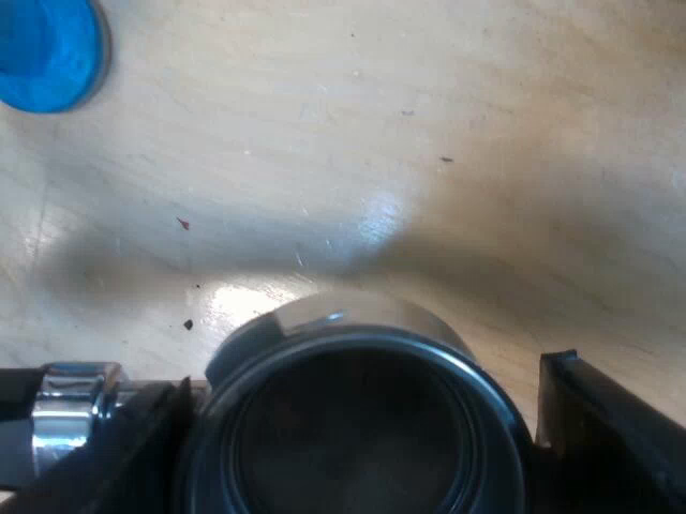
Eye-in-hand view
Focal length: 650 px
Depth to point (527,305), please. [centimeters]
23.3
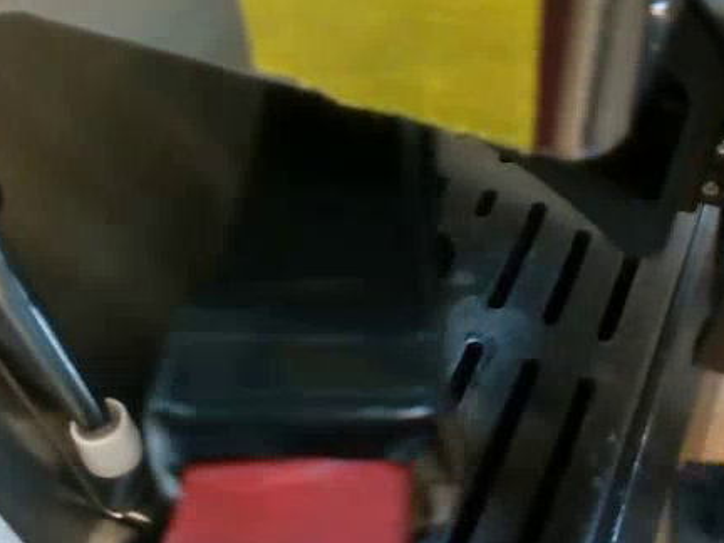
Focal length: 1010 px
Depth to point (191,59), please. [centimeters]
9.5
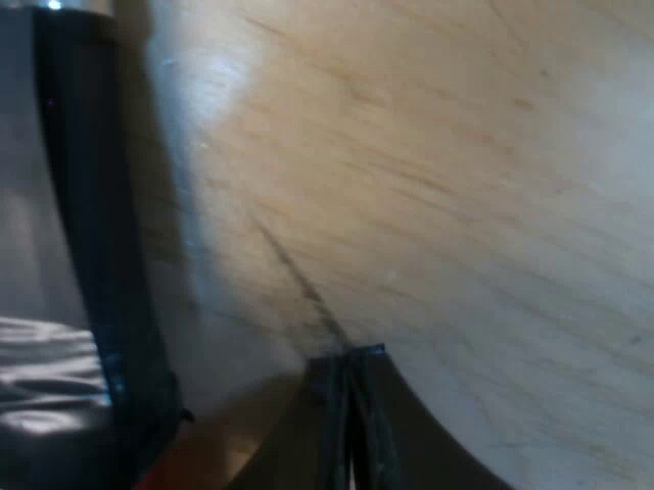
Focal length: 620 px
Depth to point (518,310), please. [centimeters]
11.3
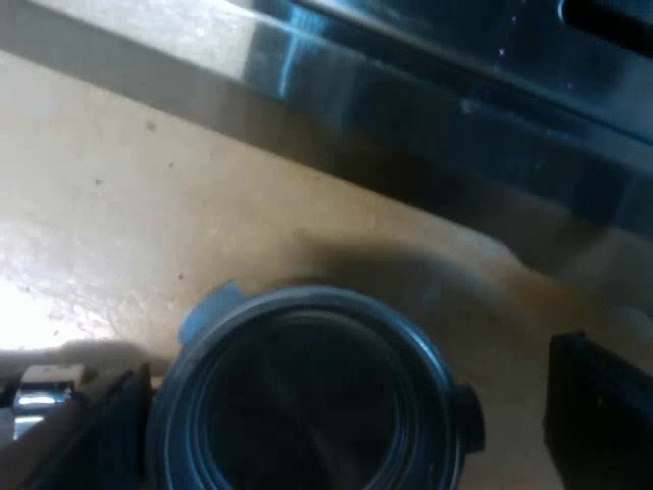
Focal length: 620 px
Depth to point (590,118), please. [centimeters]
10.0
